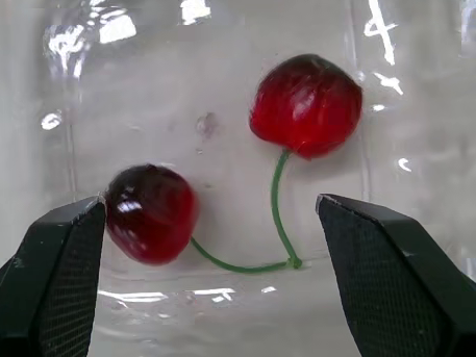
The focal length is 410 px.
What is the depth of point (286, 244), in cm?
14.7
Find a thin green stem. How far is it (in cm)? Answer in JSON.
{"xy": [293, 262], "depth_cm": 14.7}
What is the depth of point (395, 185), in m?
0.140
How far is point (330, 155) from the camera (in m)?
0.145
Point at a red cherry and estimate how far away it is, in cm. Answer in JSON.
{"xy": [306, 111], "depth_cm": 12.1}
